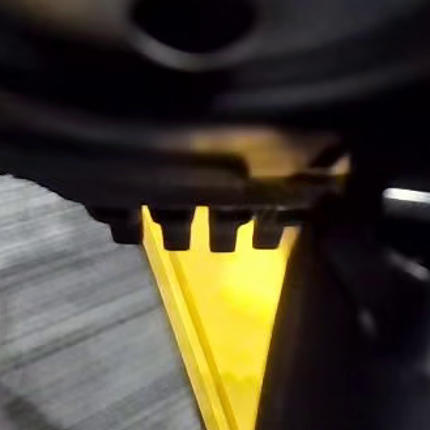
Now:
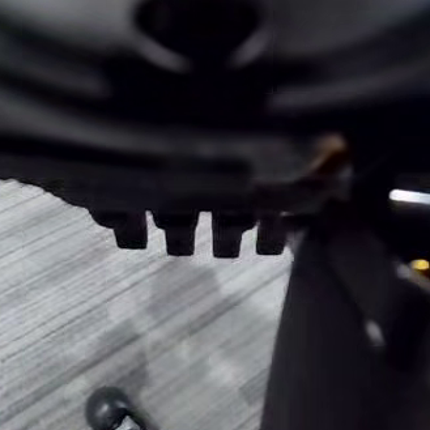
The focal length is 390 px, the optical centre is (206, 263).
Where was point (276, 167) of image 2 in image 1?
on the gripper
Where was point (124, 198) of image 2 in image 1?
on the gripper
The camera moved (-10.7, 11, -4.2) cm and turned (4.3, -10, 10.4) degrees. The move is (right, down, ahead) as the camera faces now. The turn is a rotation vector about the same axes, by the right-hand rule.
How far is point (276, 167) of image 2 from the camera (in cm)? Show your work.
Match in image 1: it moves with the camera, so can't triangulate
Estimated depth ≈ 5.6 cm
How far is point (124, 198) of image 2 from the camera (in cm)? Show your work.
Match in image 1: it moves with the camera, so can't triangulate
Estimated depth ≈ 7.3 cm
